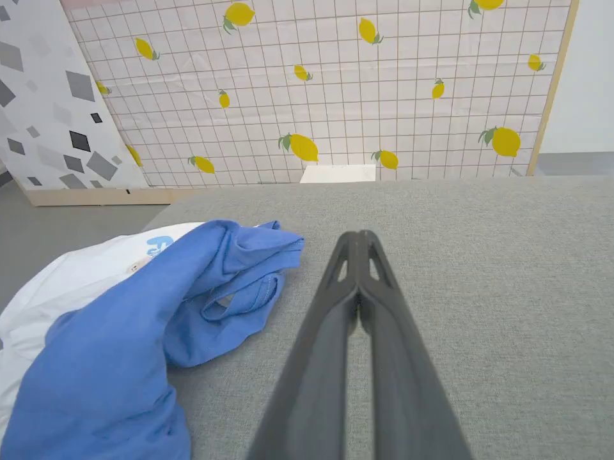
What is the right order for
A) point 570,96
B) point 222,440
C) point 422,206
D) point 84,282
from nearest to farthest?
point 222,440 < point 84,282 < point 422,206 < point 570,96

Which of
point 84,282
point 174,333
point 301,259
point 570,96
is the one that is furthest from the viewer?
point 570,96

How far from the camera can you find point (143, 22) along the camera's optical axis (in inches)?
32.43

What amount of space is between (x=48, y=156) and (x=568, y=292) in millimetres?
1489

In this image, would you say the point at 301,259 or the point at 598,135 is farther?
the point at 598,135

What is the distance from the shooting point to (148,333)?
19.8 centimetres

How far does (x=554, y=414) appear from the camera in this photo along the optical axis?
0.179 meters

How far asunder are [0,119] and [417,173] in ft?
4.521

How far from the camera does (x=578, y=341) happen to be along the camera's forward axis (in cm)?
20.8

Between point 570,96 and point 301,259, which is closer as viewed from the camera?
point 301,259

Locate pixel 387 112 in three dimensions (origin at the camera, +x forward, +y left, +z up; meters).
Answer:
(0.846, -0.223, 0.330)

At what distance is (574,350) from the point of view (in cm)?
20.4

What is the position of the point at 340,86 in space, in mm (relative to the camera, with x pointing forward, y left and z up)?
(828, -89, 389)

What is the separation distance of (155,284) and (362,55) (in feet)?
2.518

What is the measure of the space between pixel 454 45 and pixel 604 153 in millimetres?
733

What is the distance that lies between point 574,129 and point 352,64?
2.578 feet

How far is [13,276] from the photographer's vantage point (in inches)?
40.78

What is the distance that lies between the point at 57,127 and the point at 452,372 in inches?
52.43

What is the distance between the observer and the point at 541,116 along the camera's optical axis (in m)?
0.762

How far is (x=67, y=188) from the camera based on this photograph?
1257 millimetres

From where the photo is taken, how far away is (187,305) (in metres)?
0.251

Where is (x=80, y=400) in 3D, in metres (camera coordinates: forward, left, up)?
(0.181, 0.121, -0.092)
